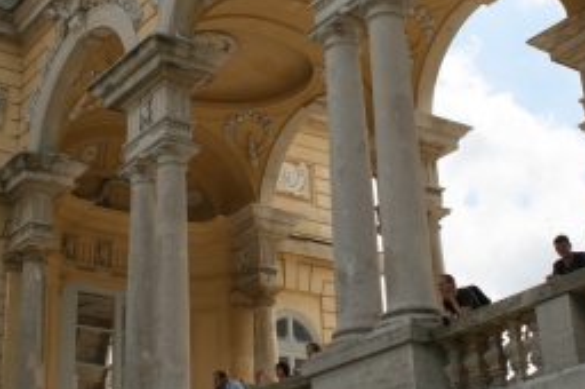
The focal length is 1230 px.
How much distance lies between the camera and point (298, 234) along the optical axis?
79.0 feet

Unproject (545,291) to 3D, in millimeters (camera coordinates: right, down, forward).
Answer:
(1909, 727, 9477)

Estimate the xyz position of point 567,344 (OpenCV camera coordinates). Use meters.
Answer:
(2.02, 1.09, 9.24)

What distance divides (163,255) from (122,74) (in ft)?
8.60

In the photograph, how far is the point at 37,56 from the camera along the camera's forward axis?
1980 cm

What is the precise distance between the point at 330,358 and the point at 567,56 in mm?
7508

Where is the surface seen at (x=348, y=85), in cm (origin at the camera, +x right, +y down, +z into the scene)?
(58, -112, 1262)

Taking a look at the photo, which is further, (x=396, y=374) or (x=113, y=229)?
(x=113, y=229)

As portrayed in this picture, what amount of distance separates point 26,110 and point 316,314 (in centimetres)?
748

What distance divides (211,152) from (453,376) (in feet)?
44.2

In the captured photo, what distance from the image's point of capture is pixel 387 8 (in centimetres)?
1227

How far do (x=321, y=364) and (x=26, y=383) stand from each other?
782 cm

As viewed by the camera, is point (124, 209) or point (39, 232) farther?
point (124, 209)

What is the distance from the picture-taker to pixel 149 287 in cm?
1553

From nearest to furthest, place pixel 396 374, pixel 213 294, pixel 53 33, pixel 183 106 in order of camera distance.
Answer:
pixel 396 374 → pixel 183 106 → pixel 53 33 → pixel 213 294

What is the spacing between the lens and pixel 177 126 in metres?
15.6

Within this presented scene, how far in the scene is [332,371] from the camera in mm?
11520

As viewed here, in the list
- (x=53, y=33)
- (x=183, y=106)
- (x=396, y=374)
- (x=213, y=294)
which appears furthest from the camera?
(x=213, y=294)

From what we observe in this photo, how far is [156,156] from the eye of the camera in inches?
621

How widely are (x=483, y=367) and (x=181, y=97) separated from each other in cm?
685

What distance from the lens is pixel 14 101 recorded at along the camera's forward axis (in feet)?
65.4

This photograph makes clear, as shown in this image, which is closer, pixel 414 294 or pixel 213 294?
pixel 414 294

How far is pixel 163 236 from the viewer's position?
1530cm
